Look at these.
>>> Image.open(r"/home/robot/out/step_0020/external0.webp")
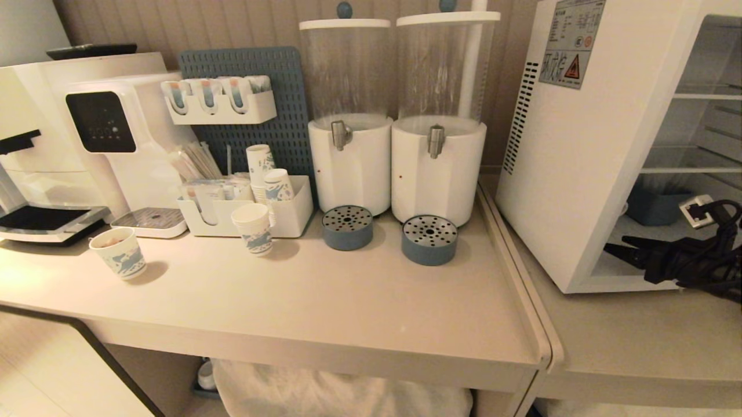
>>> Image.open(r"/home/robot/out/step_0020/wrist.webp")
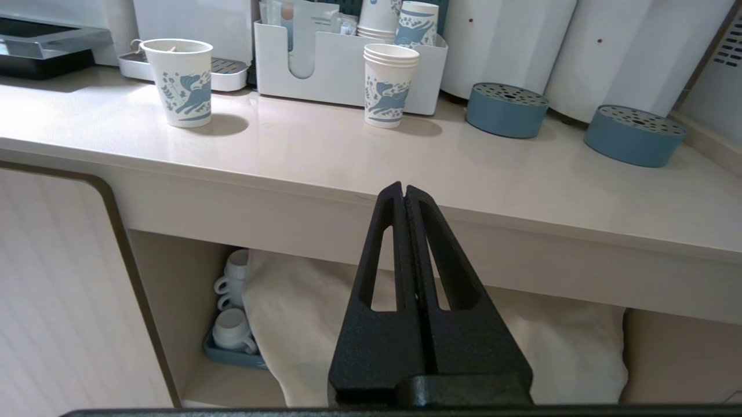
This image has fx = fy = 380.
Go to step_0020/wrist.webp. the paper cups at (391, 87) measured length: 11.3 cm
